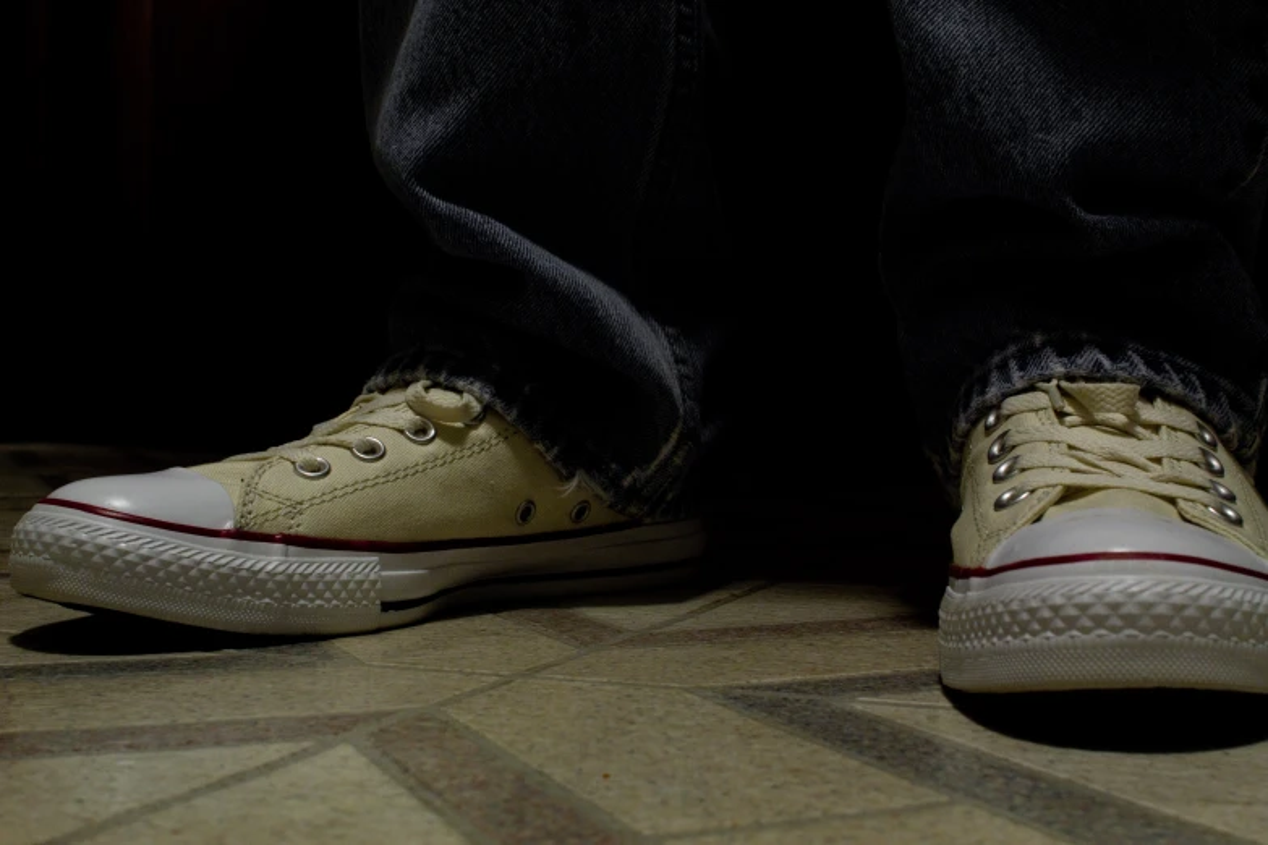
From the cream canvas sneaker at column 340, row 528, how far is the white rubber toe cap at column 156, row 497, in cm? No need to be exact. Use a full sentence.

Measured point to point, the cream canvas sneaker at column 340, row 528 and the white rubber toe cap at column 156, row 497 are 7 cm apart.

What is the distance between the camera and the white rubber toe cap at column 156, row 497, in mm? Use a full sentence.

The estimated depth of the white rubber toe cap at column 156, row 497 from the camera is 666 mm.

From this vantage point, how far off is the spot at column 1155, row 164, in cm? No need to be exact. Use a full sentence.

From the lens, the spot at column 1155, row 164 is about 65 cm away.

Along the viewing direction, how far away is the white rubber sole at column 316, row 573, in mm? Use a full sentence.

The white rubber sole at column 316, row 573 sits 693 mm from the camera.

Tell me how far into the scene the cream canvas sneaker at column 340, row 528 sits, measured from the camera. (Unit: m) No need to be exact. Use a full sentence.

The cream canvas sneaker at column 340, row 528 appears at a camera distance of 0.70 m.

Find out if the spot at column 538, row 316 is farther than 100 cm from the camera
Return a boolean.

False

